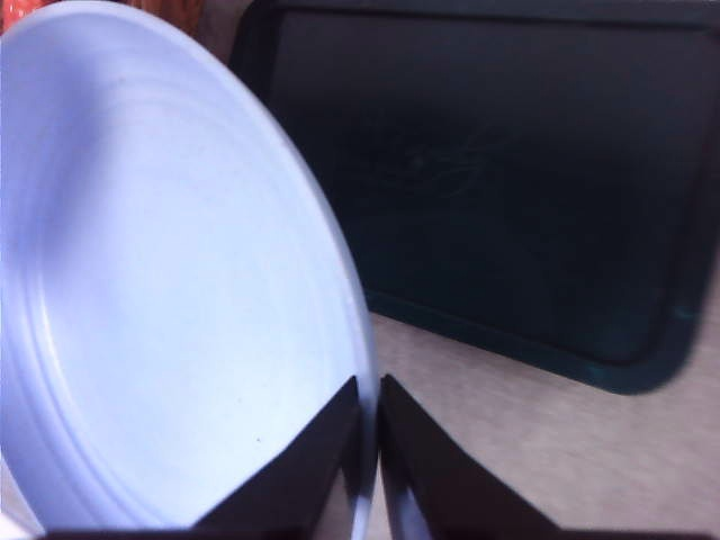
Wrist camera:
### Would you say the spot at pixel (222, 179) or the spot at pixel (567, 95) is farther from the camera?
Comparing the spot at pixel (222, 179) with the spot at pixel (567, 95), the object at greater depth is the spot at pixel (567, 95).

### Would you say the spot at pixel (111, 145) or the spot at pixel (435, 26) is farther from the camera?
Comparing the spot at pixel (111, 145) with the spot at pixel (435, 26), the object at greater depth is the spot at pixel (435, 26).

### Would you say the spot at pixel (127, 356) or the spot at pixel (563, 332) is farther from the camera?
Comparing the spot at pixel (127, 356) with the spot at pixel (563, 332), the object at greater depth is the spot at pixel (563, 332).

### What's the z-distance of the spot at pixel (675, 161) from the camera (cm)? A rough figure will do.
The z-distance from the camera to the spot at pixel (675, 161) is 21 cm.

